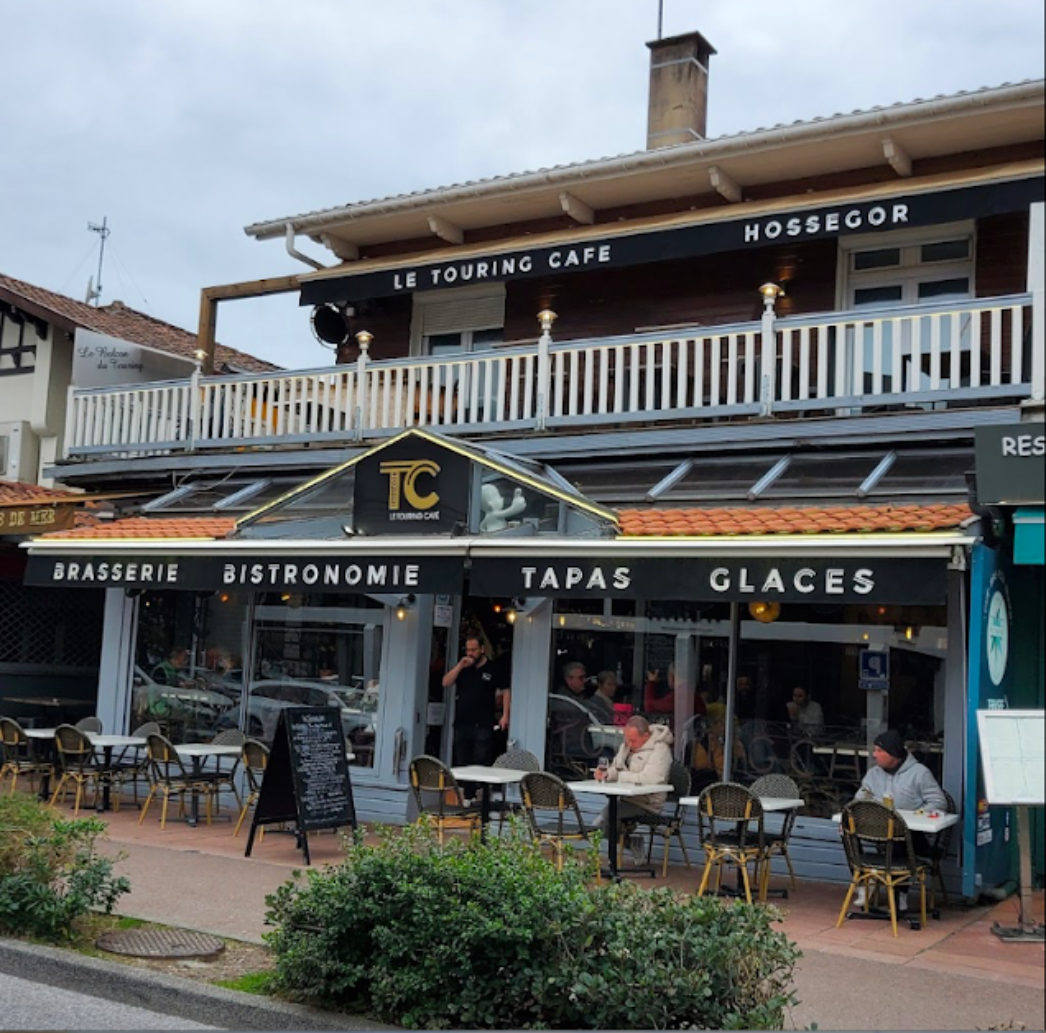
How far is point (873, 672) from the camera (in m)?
10.195
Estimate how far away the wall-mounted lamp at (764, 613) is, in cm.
1074.2
